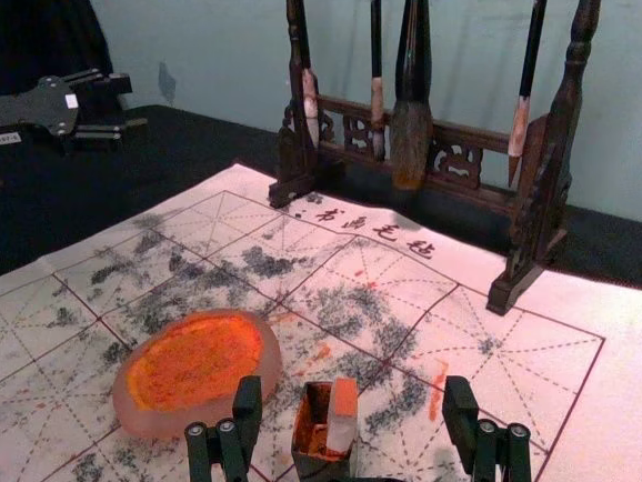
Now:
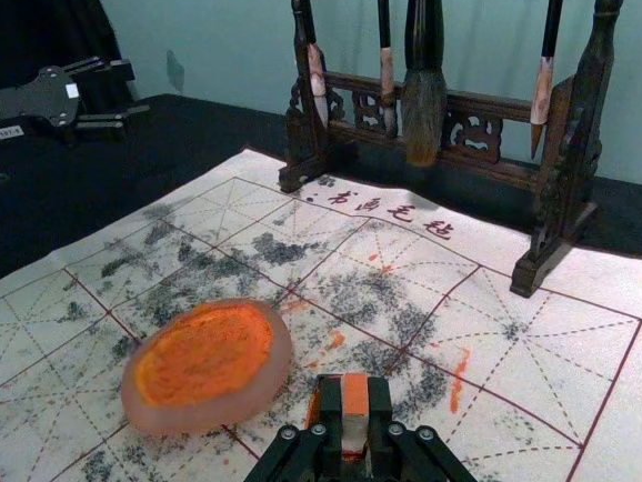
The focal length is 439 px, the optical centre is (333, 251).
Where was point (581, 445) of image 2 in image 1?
[547, 452]
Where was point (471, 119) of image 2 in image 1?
[454, 147]
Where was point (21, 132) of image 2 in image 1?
[19, 139]
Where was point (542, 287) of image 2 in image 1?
[516, 306]
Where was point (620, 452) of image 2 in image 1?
[581, 458]
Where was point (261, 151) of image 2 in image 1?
[251, 166]
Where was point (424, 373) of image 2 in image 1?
[406, 384]
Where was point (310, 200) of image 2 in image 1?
[298, 216]
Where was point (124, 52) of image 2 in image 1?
[116, 61]
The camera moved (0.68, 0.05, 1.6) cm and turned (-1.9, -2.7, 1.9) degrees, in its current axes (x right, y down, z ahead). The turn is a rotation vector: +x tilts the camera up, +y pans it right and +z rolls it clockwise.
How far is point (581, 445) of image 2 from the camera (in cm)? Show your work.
In image 1: (547, 452)
Lens distortion: small
Without the rotation = (547, 452) rotated by (1.9, 2.7, -1.9) degrees = (576, 432)
Shift in y = 432 - 445 = -13 px
Pixels from centre = 432 - 251 = 181 px
Depth = (focal length * move down - pixels from centre * move ahead) / shift = (439 * 0.05 - 181 * 1.6) / (-13) = (21.95 - 289.6) / (-13) = -267.65 / (-13) = 20.6 cm
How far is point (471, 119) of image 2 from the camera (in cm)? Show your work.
In image 1: (454, 147)
Lens distortion: small
Without the rotation = (454, 147) rotated by (1.9, 2.7, -1.9) degrees = (474, 125)
Shift in y = 125 - 119 = 6 px, too small to triangulate
Depth by eye ≈ 30.9 cm
